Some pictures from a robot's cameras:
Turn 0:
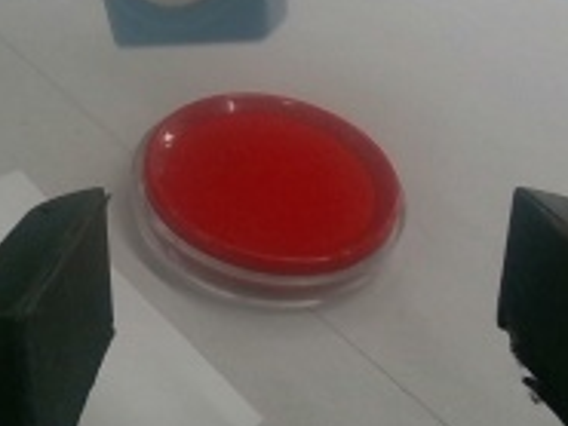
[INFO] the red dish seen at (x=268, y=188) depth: 19.1 centimeters.
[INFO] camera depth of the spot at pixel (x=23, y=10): 25.8 centimeters.
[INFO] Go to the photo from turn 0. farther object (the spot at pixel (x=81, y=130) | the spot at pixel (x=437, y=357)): The spot at pixel (x=81, y=130).
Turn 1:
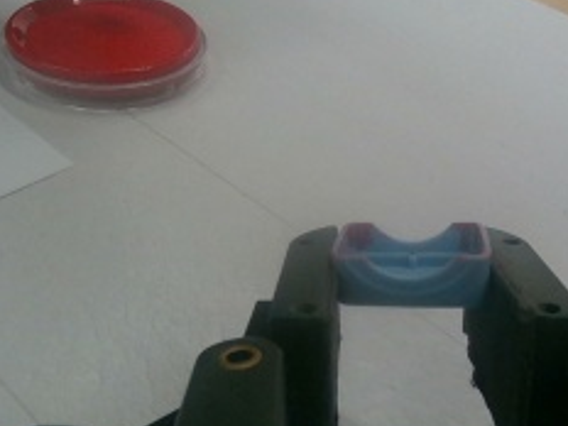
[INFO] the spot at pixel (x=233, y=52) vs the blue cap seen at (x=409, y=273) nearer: The blue cap seen at (x=409, y=273).
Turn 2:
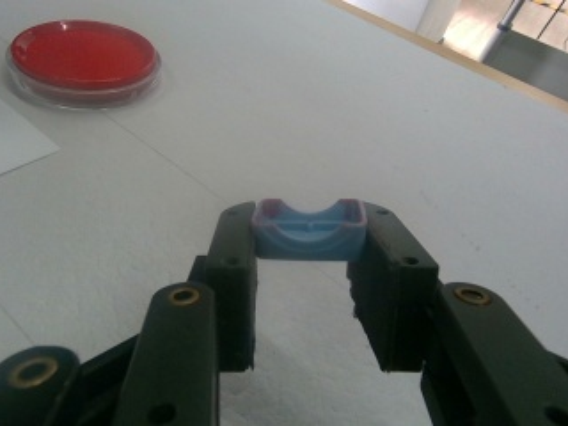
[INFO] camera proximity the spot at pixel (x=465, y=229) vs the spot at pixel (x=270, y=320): The spot at pixel (x=270, y=320).
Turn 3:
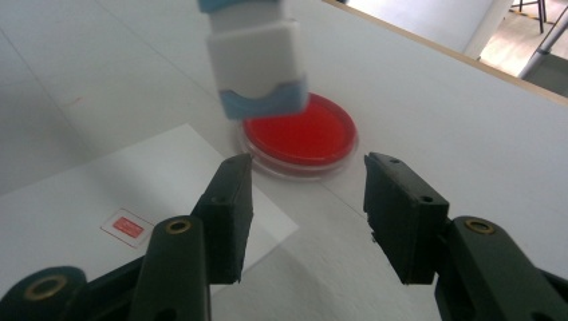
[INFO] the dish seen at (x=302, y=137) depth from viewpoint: 18.3 centimeters.
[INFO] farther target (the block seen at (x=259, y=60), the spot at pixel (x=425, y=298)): The spot at pixel (x=425, y=298).
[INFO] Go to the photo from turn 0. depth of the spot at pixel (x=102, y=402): 14.7 centimeters.
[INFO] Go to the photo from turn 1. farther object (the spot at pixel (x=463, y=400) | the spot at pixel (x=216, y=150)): The spot at pixel (x=216, y=150).
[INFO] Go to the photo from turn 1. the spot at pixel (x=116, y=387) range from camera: 13.7 centimeters.
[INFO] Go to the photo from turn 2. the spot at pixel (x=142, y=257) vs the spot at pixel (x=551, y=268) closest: The spot at pixel (x=142, y=257).
